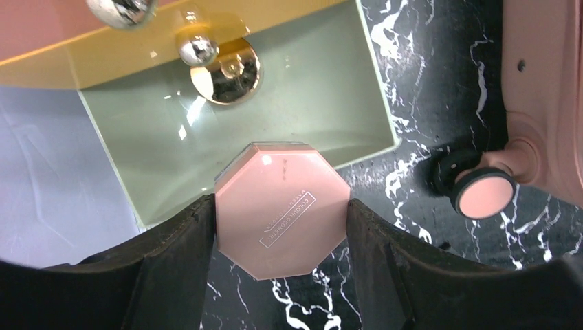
Question: Suppose the gripper picks items starting from the bottom of the frame and working up. Which of the pink octagonal bottle at (282, 192) or the chrome ball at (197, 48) does it pick first?
Answer: the pink octagonal bottle

Question: To spot the chrome ball near the beginning of an edge-to-edge sweep of the photo, should the sweep begin at the left or right edge?
Answer: left

Question: Is the horizontal gap from the chrome ball to the right edge bigger than half the image width?
Answer: yes

